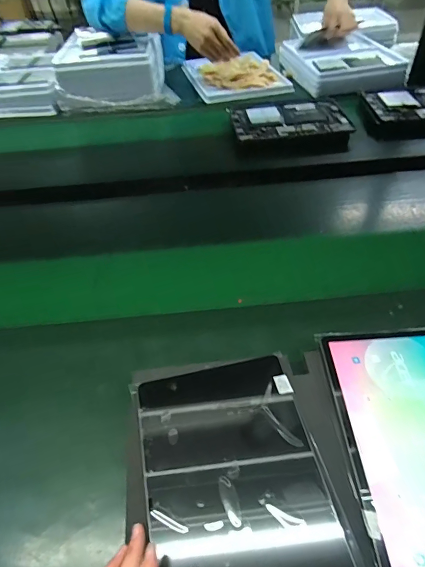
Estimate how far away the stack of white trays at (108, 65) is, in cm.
103.7
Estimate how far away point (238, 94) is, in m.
1.063
